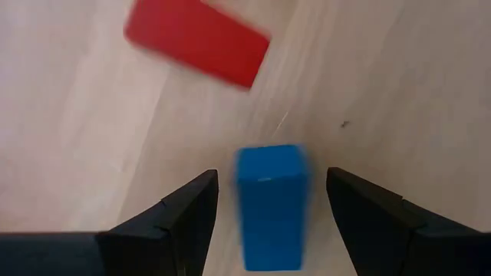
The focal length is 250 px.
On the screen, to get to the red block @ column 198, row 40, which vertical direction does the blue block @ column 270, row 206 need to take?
up
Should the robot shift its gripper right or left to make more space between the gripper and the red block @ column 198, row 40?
right
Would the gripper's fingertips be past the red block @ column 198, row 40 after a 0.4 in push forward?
no
